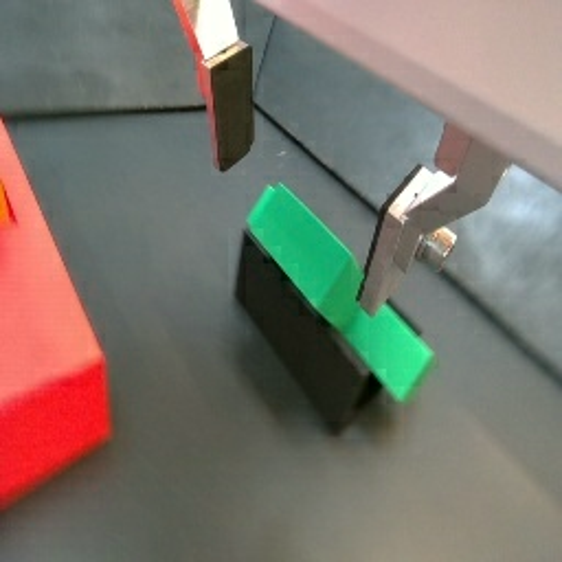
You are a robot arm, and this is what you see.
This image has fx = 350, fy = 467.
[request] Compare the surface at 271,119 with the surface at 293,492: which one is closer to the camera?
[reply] The surface at 293,492
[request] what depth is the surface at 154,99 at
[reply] 0.455 m
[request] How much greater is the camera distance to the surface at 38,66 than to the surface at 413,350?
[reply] 0.160 m
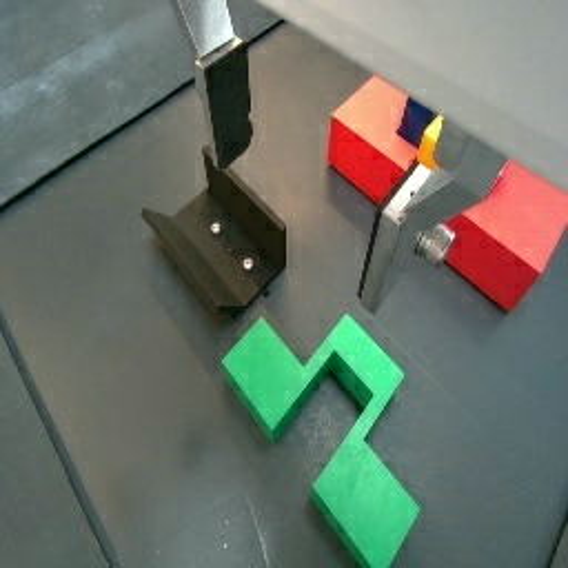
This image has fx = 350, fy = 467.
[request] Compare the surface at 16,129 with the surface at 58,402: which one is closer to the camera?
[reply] The surface at 58,402
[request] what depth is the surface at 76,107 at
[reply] 0.419 m
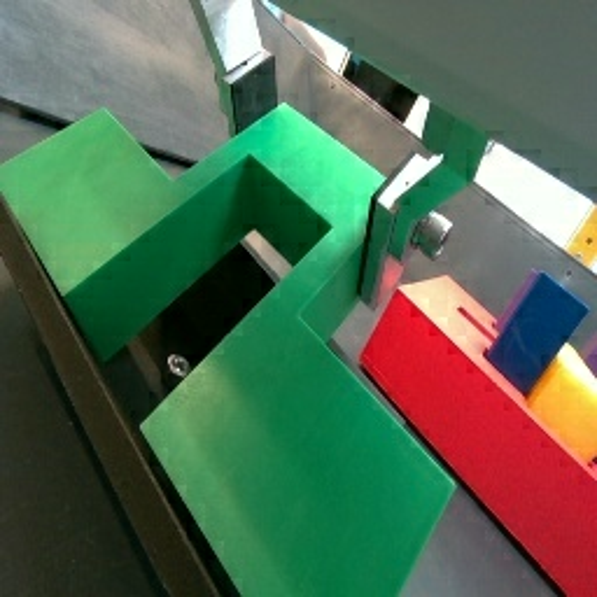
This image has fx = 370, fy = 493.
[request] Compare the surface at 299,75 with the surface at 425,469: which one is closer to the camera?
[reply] The surface at 425,469
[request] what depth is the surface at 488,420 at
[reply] 0.221 m
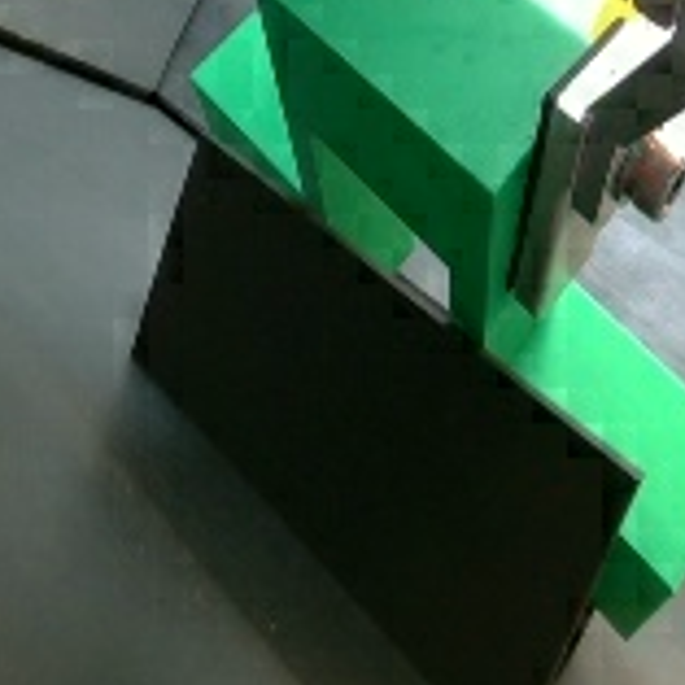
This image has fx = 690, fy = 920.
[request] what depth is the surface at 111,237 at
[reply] 0.246 m
